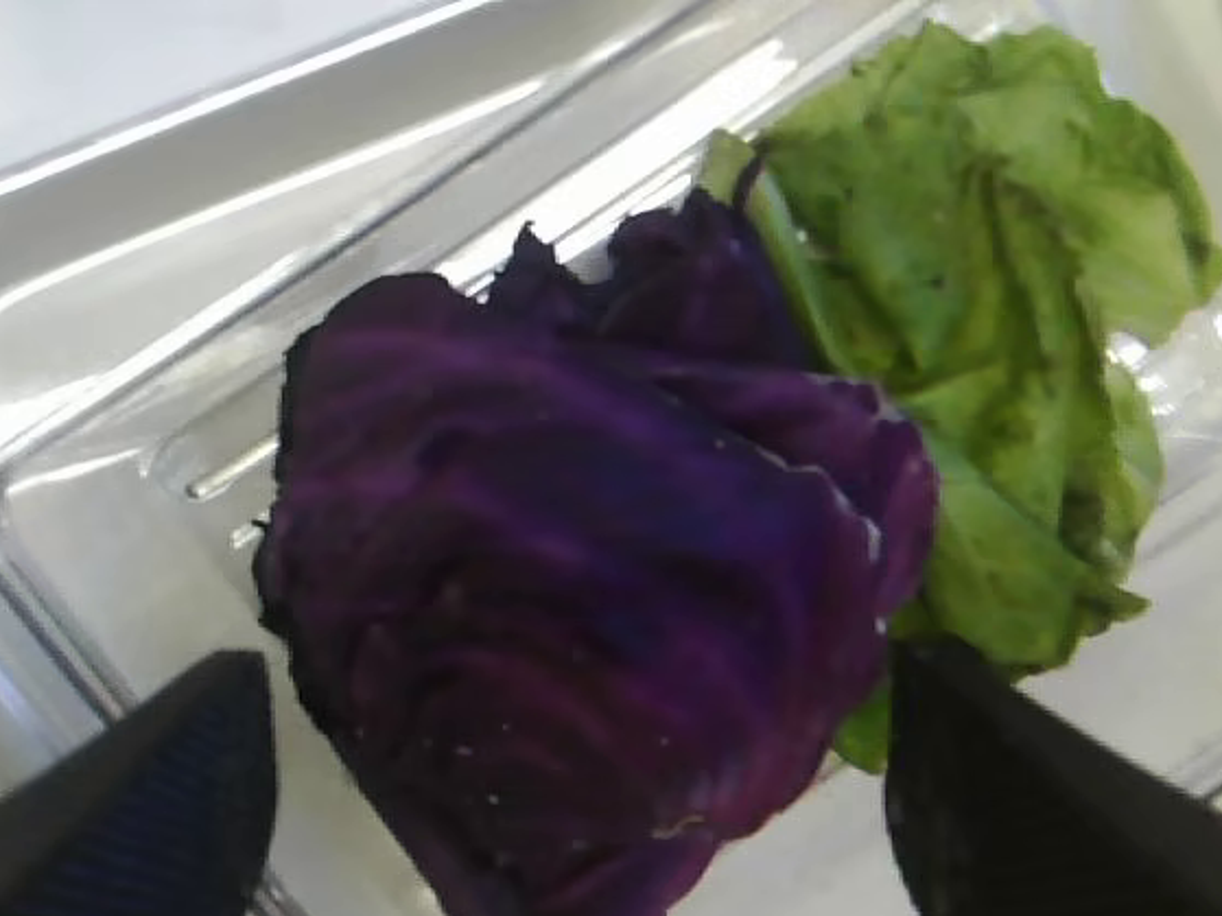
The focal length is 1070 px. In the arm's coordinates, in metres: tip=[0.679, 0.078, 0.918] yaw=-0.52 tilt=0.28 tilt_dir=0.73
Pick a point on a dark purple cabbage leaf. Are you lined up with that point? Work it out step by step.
Dark purple cabbage leaf: at (584, 573)
Where the gripper would land: (560, 647)
Offset right in the picture: about 0.003 m
Offset up in the picture: about 0.010 m
Picture right, in the arm's axes = (cos(yaw), sin(yaw)) = (cos(-0.52), sin(-0.52)) = (0.868, -0.497)
Picture up, in the arm's axes = (-sin(yaw), cos(yaw)) = (0.497, 0.868)
Move = offset right * picture right + offset up * picture up = 0.003 * (0.868, -0.497) + 0.010 * (0.497, 0.868) = (0.008, 0.007) m
Goal = tip + move = (0.679, 0.078) + (0.008, 0.007) = (0.687, 0.085) m
Length of the move = sqrt(0.008^2 + 0.007^2) = 0.011 m
Lined up (within 0.02 m)? 0.011 < 0.02, so yes
